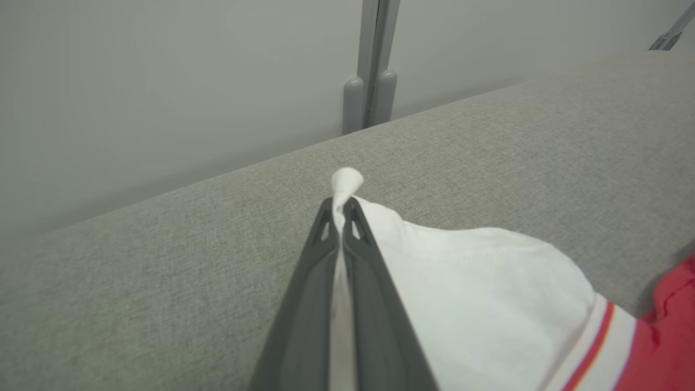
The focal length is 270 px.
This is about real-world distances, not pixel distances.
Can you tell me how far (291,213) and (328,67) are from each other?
0.327 meters

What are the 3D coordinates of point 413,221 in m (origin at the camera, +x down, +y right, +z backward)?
(0.019, 0.037, -0.152)

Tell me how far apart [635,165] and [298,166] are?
0.809ft

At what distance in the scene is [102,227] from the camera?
15.7cm

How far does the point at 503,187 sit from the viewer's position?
17.1 cm

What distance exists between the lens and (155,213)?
0.536ft

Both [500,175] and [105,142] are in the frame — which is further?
[105,142]

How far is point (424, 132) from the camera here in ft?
0.698

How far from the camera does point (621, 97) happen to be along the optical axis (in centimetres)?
25.8

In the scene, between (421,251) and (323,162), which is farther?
(323,162)

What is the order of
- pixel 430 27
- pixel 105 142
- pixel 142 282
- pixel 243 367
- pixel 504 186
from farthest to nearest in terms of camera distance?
pixel 430 27 → pixel 105 142 → pixel 504 186 → pixel 142 282 → pixel 243 367

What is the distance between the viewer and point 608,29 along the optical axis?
1.886 ft

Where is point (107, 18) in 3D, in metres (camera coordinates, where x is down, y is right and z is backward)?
(-0.186, -0.261, -0.270)

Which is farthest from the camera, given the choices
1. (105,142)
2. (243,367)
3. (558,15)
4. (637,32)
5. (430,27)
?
(637,32)

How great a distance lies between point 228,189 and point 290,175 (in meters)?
0.041

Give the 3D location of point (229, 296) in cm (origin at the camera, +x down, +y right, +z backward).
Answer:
(5.1, -5.6, -12.5)

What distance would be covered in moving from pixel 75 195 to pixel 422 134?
54.8cm

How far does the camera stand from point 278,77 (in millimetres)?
396

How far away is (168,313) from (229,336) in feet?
0.107

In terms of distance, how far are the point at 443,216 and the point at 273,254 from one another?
0.322ft

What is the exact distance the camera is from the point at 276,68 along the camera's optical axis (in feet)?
1.255

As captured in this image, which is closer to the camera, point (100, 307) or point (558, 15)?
point (100, 307)

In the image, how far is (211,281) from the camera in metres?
0.130
